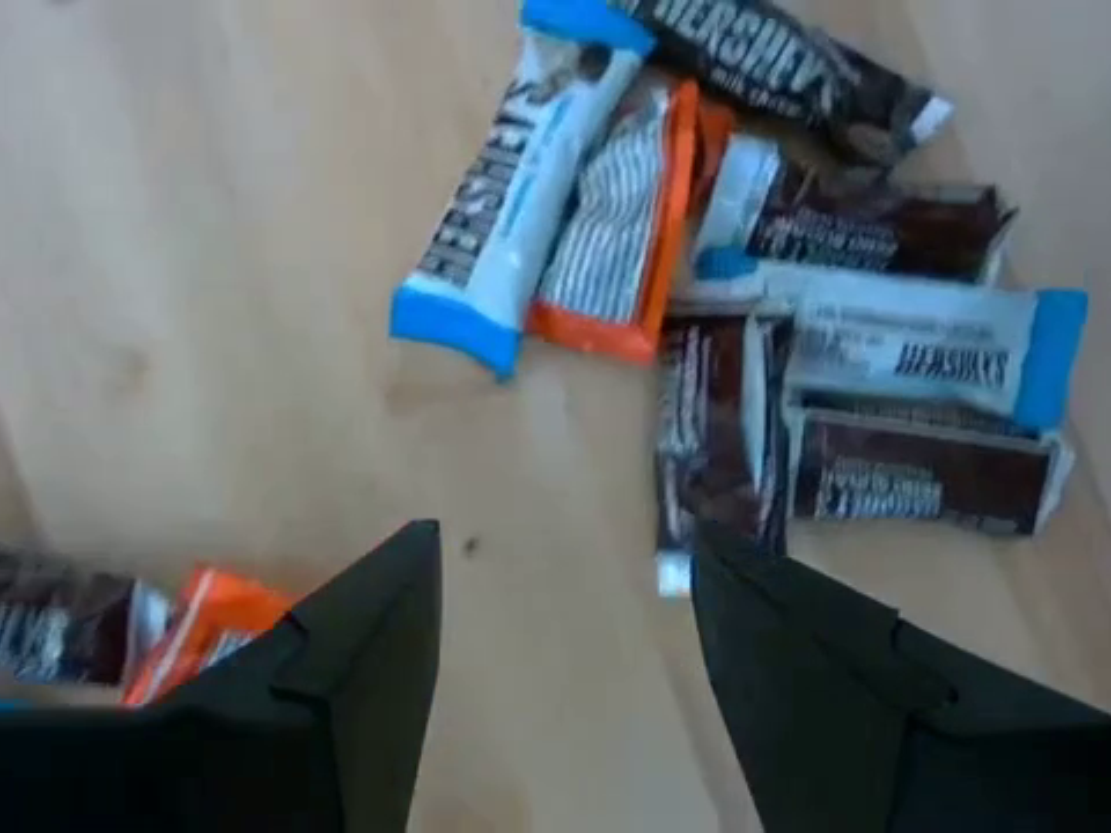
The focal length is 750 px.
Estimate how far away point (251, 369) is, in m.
0.18
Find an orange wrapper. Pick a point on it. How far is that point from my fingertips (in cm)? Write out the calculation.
Where the fingertips would meet: pixel (571, 554), depth ≈ 11.0 cm
Orange wrapper: pixel (621, 244), depth ≈ 16.4 cm
Forward = object depth - fingertip depth = 16.4 - 11.0 = 5.4 cm
Right of the fingertips ≈ 1.6 cm
Down from the fingertips ≈ -5.8 cm
Total distance = √(forward² + right² + down²) = √(5.4² + 1.6² + (-5.8)²) = 8.1 cm
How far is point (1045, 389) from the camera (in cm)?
18.2
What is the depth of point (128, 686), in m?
0.17
